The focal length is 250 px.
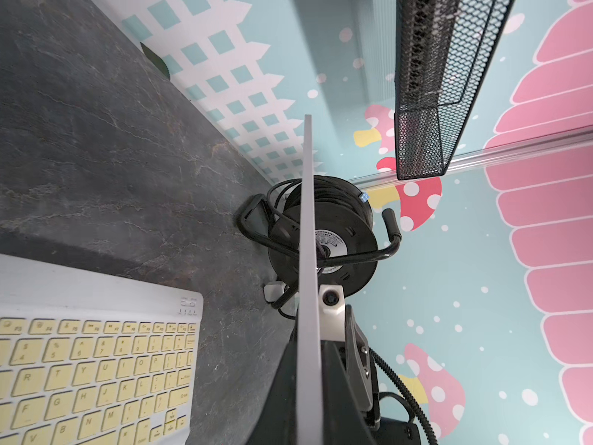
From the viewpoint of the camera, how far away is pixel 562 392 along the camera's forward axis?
1.773ft

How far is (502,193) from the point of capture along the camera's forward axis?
27.04 inches

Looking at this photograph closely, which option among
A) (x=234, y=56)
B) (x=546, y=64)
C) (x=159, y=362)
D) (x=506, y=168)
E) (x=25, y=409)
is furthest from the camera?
(x=506, y=168)

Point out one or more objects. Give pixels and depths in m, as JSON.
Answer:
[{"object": "yellow keypad", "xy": [66, 365], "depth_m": 0.197}]

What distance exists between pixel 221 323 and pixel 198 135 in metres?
0.304

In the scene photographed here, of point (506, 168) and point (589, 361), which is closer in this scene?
point (589, 361)

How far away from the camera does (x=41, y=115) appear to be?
0.231 meters

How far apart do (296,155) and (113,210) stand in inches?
18.95

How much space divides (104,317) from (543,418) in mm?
859

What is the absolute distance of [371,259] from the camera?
456 mm

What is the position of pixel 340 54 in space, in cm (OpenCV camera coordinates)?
(7.8, -27.4, 42.4)

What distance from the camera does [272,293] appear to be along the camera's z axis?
57.7 centimetres

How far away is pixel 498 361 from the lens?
23.43 inches

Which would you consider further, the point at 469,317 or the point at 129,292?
the point at 469,317

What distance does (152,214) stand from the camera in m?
0.328

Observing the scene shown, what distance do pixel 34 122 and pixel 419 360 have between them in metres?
0.819

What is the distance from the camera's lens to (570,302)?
0.575 meters

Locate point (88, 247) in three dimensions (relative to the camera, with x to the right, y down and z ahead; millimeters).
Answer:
(-201, 23, 252)
